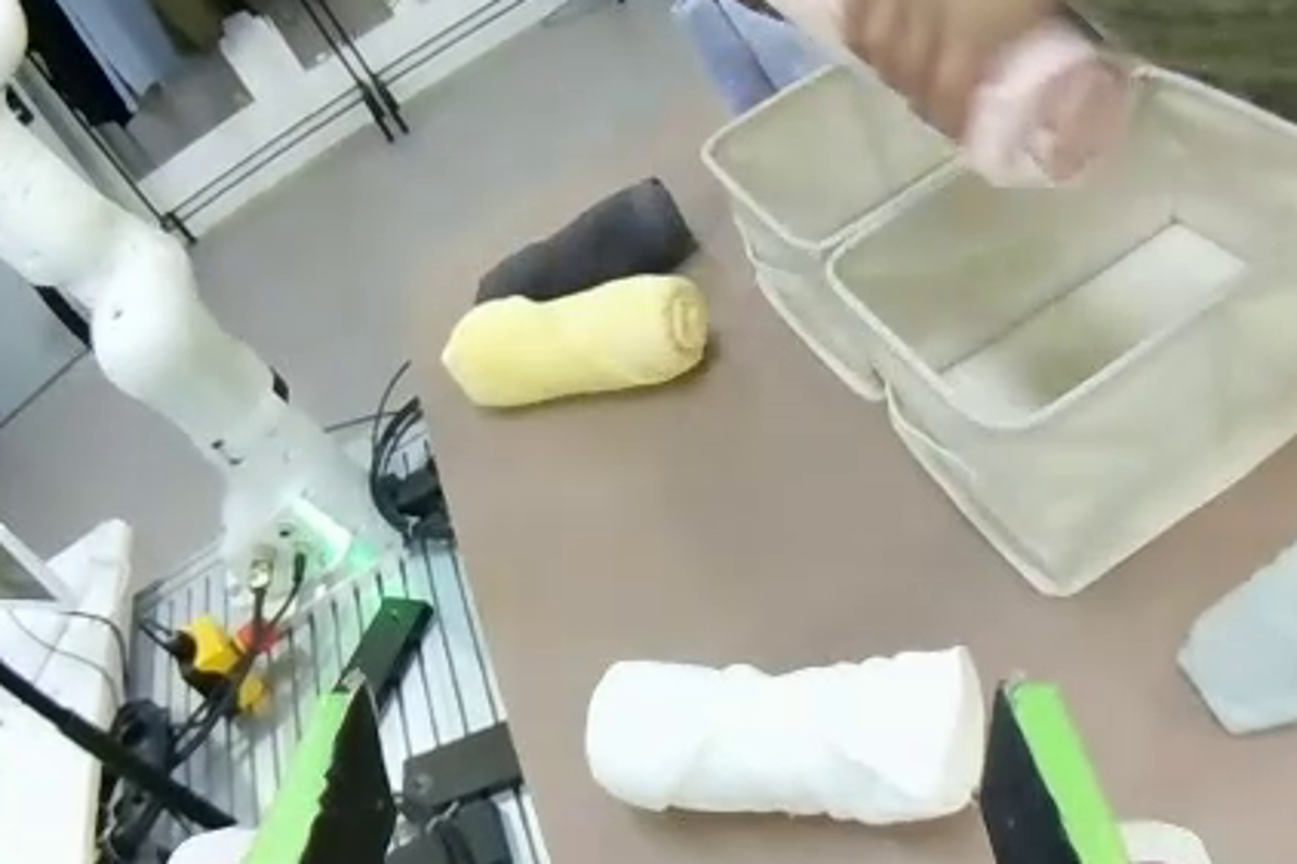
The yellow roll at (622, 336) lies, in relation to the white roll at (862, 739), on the left side of it in the image.
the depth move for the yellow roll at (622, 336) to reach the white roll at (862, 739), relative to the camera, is closer
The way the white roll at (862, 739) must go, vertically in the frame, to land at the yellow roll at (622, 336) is up.
